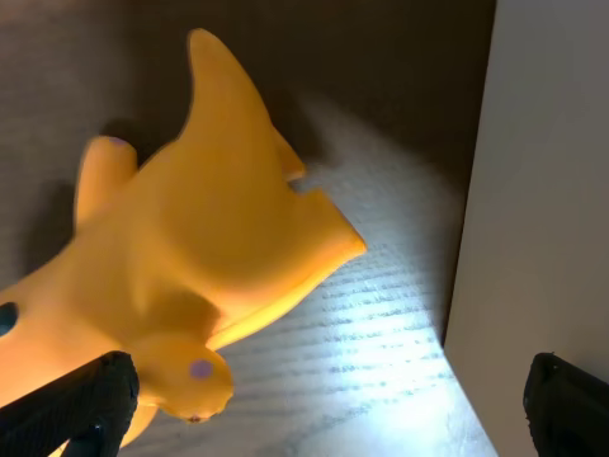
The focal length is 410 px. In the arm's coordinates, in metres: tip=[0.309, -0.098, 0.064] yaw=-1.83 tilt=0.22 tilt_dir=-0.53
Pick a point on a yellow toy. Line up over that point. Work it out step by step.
Yellow toy: pixel (202, 249)
Spot straight below the gripper: (312, 266)
Error right in the image ≈ -0.029 m
Error up in the image ≈ 0.025 m
Image right, in the arm's axes = (cos(yaw), sin(yaw)) = (cos(-1.83), sin(-1.83)) = (-0.256, -0.967)
Image up, in the arm's axes = (-sin(yaw), cos(yaw)) = (0.967, -0.256)
Move = error right × image right + error up × image up = -0.029 × (-0.256, -0.967) + 0.025 × (0.967, -0.256) = (0.032, 0.022) m
Goal = tip + move = (0.309, -0.098) + (0.032, 0.022) = (0.341, -0.076) m
Length of the move = √(0.032² + 0.022²) = 0.039 m
Lined up before moving (within 0.02 m)? 0.039 ≥ 0.02, so no
